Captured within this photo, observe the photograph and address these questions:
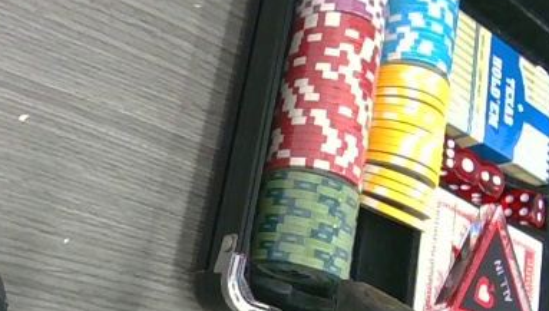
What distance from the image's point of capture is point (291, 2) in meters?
0.259

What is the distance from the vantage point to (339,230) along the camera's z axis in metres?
0.225

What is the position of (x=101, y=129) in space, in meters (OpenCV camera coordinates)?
(-0.065, -0.010, 0.227)

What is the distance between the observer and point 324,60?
9.73 inches

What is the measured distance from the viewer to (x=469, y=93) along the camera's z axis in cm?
32.7

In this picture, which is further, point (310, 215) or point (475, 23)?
point (475, 23)

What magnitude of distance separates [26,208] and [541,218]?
0.879 ft

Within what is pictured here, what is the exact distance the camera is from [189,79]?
0.258 metres

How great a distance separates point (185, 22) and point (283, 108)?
0.192ft

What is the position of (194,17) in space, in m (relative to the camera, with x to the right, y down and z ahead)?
(-0.035, -0.058, 0.267)

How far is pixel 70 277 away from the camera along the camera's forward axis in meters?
0.206

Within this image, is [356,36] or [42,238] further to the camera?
[356,36]

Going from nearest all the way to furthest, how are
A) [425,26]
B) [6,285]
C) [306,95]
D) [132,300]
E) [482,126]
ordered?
[6,285] < [132,300] < [306,95] < [425,26] < [482,126]

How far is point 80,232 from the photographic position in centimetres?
21.3

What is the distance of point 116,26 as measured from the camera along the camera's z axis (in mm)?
241

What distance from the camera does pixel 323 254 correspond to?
219 millimetres

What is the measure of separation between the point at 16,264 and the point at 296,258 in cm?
9.6

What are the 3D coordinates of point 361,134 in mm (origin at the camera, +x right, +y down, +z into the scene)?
(32, -8, 243)

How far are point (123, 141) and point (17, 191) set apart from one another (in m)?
0.046

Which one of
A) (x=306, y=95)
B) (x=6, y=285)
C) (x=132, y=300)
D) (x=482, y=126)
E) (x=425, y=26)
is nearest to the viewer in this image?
(x=6, y=285)

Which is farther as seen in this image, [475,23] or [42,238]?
[475,23]

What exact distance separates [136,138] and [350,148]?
8.0cm

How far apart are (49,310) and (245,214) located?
0.075 meters
